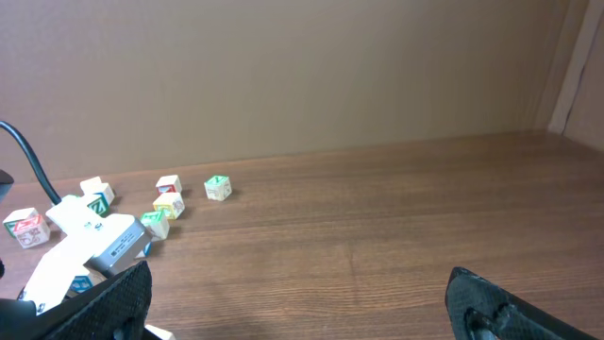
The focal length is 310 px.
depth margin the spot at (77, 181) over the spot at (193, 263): 239 mm.
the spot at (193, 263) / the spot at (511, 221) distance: 401 mm.
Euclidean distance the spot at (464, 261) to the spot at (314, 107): 375 mm.
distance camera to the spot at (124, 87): 557 mm.
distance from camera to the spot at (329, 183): 512 mm.
